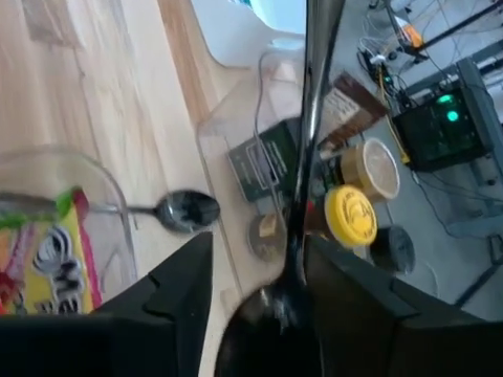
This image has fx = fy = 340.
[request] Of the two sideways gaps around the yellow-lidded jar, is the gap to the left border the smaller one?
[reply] No
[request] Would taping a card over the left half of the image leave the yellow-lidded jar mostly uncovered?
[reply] Yes
